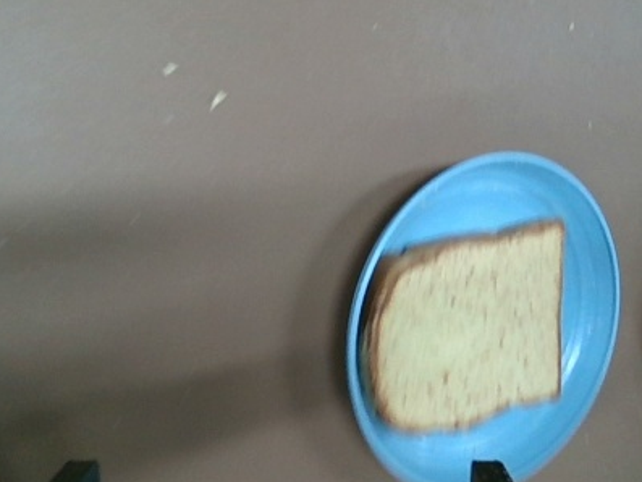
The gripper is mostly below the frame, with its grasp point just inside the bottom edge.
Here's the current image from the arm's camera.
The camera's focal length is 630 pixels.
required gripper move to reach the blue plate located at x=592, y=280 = 18 centimetres right; 1 centimetre up; 24 centimetres forward
